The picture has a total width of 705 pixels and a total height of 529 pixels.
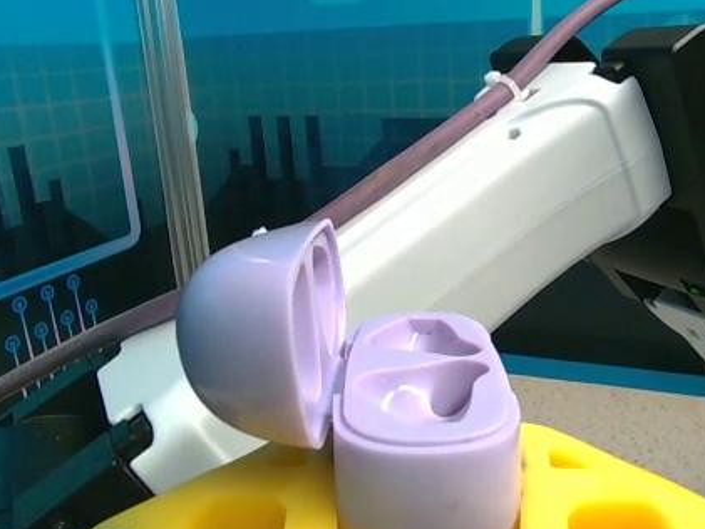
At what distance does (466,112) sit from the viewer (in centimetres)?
21.1

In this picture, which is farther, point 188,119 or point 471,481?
point 188,119

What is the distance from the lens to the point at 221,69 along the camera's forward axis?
88.0 centimetres

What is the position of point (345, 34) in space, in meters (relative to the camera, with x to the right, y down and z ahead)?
(-0.008, -0.283, 0.790)

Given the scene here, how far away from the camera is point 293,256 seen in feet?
0.233

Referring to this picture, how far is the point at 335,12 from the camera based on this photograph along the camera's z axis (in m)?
0.787

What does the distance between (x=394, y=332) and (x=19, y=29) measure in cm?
78.9

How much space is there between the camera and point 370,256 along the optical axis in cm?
17.8

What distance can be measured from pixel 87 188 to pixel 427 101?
1.416 feet

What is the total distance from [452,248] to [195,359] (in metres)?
0.125

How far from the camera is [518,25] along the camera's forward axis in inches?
27.57

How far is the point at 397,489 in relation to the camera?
62 millimetres

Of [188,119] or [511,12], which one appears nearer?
[511,12]

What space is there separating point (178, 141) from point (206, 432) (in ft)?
2.689

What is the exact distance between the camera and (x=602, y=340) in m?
0.771

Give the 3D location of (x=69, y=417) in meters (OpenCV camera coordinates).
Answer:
(-0.075, 0.041, 0.186)

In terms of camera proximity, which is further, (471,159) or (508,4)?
(508,4)

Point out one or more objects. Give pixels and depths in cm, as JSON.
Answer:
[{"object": "open lavender charging case", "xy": [429, 464], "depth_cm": 6.1}]
